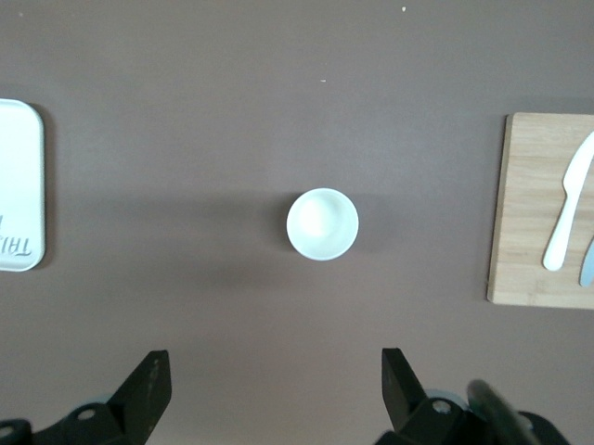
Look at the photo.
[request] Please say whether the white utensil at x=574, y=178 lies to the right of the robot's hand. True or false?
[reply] True
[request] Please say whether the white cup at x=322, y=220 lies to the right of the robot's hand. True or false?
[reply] True
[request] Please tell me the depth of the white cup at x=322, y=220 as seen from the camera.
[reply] Approx. 17 inches
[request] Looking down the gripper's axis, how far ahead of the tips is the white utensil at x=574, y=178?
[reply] Approx. 11 inches
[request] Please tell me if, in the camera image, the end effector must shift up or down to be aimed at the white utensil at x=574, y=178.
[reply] Up
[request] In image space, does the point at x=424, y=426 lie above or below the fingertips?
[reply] Below
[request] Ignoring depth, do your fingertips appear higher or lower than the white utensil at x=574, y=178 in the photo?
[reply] Lower
